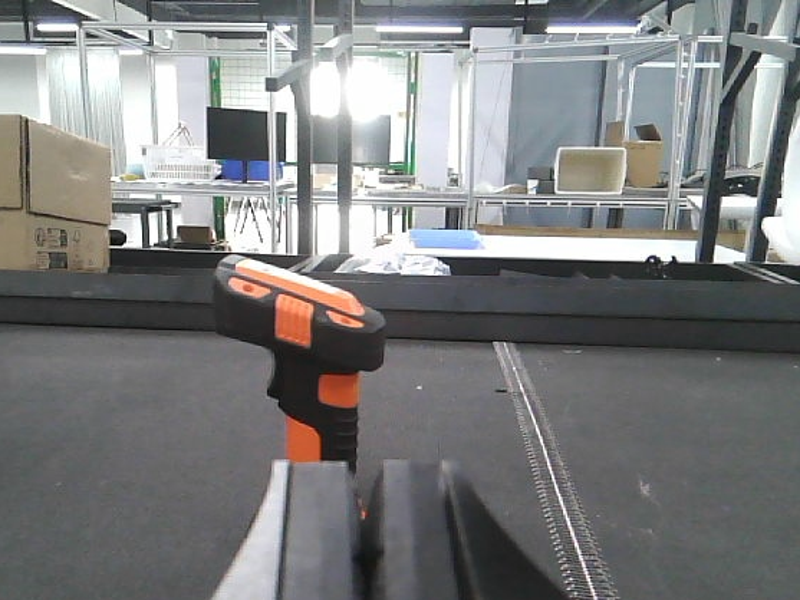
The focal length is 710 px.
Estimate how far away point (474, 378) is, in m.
0.800
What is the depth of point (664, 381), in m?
0.800
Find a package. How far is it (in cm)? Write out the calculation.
Position in the image: (6, 240)
Edge pixels: (6, 269), (8, 210)
Size in the image = sqrt((8 - 6)^2 + (269 - 210)^2) = 59 px
True size: about 8.5 cm
Distance = focal length * true size / size in the image = 710 * 8.5 / 59 = 102.3 cm
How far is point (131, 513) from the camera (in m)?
0.499
